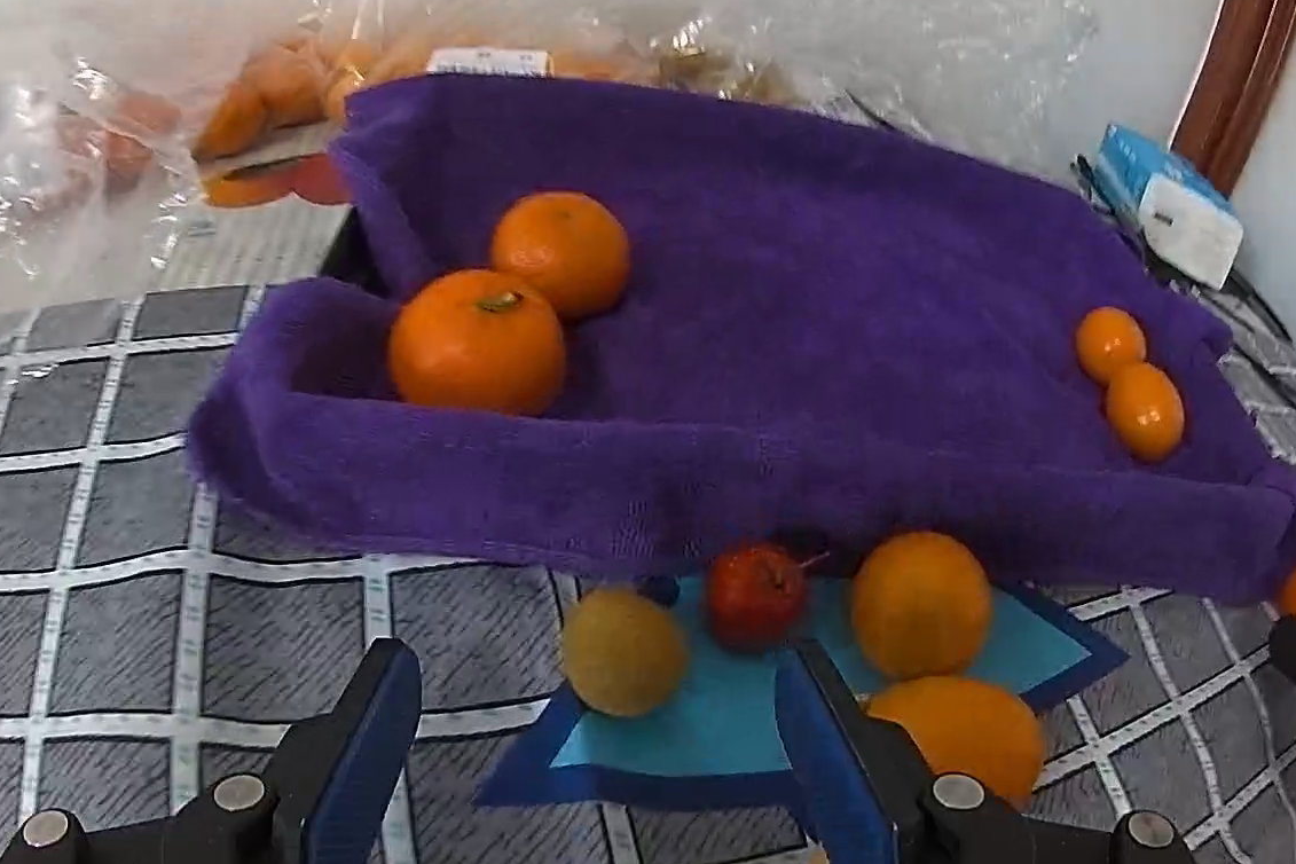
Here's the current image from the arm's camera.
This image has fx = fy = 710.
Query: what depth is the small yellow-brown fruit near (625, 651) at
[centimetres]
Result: 12.7 centimetres.
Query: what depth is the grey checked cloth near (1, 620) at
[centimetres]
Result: 12.4 centimetres.
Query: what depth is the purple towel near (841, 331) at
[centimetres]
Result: 22.2 centimetres.
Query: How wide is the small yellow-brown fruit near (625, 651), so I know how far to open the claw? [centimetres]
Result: 2.5 centimetres.
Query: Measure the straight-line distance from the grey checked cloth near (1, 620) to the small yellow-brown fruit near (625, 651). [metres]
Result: 0.151 metres.
